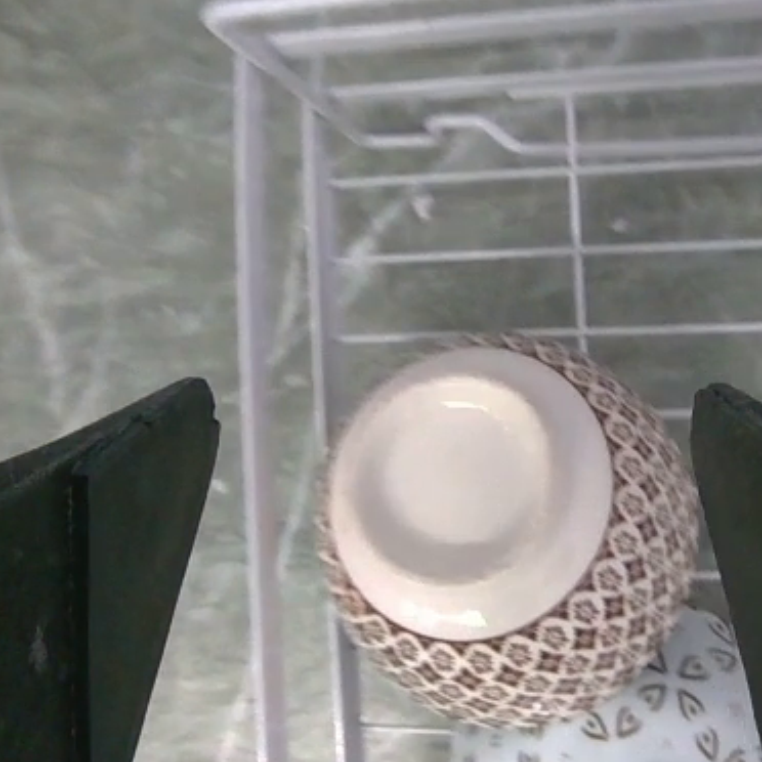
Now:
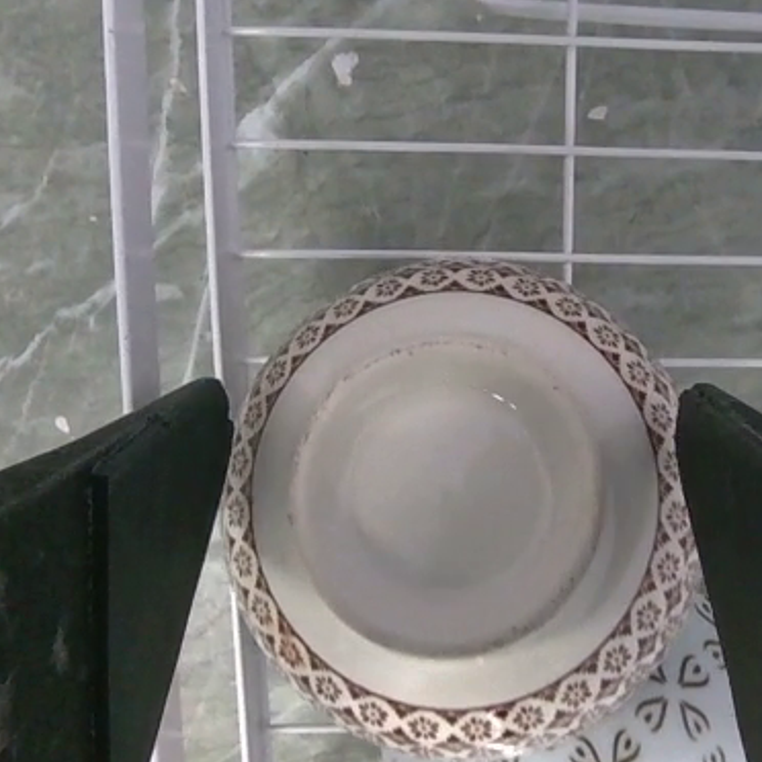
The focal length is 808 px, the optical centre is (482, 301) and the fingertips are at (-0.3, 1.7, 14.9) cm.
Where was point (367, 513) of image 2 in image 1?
[403, 493]
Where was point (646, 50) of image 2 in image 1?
[652, 173]
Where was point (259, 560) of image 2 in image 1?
[332, 534]
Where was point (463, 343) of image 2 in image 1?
[468, 376]
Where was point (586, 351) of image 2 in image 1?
[563, 384]
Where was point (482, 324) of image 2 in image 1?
[484, 364]
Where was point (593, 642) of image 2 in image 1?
[561, 591]
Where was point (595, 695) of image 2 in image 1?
[572, 642]
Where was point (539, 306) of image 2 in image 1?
[529, 352]
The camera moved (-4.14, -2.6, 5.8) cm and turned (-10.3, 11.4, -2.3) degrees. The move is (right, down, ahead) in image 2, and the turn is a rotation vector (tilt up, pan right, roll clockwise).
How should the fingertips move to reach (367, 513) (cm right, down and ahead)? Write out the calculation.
In image 1: (403, 493)
Lens distortion: small
Corrected for the turn = (403, 493) rotated by (10.3, -11.4, 2.3) degrees = (234, 342)
Disparity in y = 342 − 513 = -171 px
Pixels from centre = 342 − 301 = 41 px
Depth = (focal length × move down − pixels from centre × move ahead) / disparity = (808 × (-2.6) − 41 × 5.8) / (-171) = (-2100.8 − 237.8) / (-171) = -2338.6 / (-171) = 13.7 cm
Right of the camera = (x − centre x) × depth / focal length = (367 − 482) × 13.7 / 808 = -1.9 cm
Down from the camera = (y − centre y) × depth / focal length = (513 − 301) × 13.7 / 808 = 3.6 cm
Offset = (right, down, depth) − fingertips = (-1.9, 3.6, 13.7) − (-0.3, 1.7, 14.9) = (-1.6, 1.9, -1.2) cm
Between the fingers? yes
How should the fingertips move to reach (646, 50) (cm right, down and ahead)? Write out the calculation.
In image 1: (652, 173)
Lens distortion: small
Corrected for the turn = (652, 173) rotated by (10.3, -11.4, 2.3) degrees = (500, 26)
Disparity in x = 500 − 646 = -146 px
Pixels from centre = 500 − 482 = 18 px
Depth = (focal length × move right − pixels from centre × move ahead) / disparity = (808 × (-4.14) − 18 × 5.8) / (-146) = (-3345.12 − 104.4) / (-146) = -3449.52 / (-146) = 23.6 cm
Right of the camera = (x − centre x) × depth / focal length = (646 − 482) × 23.6 / 808 = 4.8 cm
Down from the camera = (y − centre y) × depth / focal length = (50 − 301) × 23.6 / 808 = -7.3 cm
Offset = (right, down, depth) − fingertips = (4.8, -7.3, 23.6) − (-0.3, 1.7, 14.9) = (5.1, -9.0, 8.7) cm
Between the fingers? no
